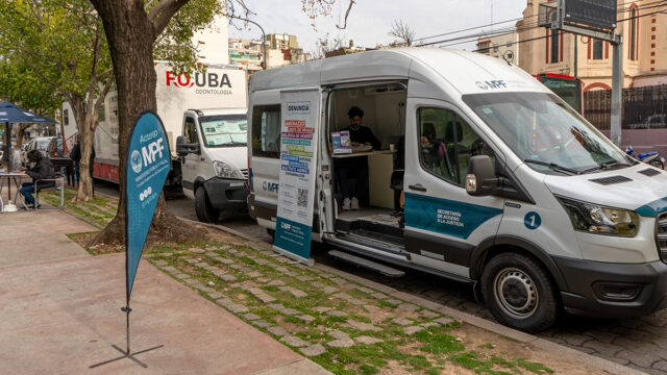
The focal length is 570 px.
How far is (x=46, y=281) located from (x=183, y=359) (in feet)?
9.95

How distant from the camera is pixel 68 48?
1377 cm

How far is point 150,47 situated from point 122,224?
8.66 feet

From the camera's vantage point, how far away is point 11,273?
6.86 metres

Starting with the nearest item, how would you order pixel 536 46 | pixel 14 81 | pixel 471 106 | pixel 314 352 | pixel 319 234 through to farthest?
pixel 314 352
pixel 471 106
pixel 319 234
pixel 14 81
pixel 536 46

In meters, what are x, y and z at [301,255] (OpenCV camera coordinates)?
(-0.41, 0.89, 7.46)

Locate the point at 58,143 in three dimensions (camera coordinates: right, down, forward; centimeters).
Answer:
(-1138, -183, 2372)

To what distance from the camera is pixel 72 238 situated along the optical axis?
916cm

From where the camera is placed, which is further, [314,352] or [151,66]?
[151,66]

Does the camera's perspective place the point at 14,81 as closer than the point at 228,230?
No

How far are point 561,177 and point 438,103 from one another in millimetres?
1484

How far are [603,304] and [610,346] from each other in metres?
0.52

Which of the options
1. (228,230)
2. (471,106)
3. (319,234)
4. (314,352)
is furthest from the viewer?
(228,230)

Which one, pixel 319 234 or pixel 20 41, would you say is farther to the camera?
pixel 20 41

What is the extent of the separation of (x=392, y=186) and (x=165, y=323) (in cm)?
331

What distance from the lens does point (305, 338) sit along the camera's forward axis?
486 centimetres

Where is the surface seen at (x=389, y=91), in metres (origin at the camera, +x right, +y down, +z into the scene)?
(0.83, -1.43, 8.48)

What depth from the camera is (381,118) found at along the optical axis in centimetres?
902

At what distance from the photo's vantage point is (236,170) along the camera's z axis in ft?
34.6

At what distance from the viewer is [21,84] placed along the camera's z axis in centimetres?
2622

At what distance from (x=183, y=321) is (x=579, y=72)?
112ft

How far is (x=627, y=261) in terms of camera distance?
4480mm

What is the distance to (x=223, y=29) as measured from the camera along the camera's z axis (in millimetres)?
56719
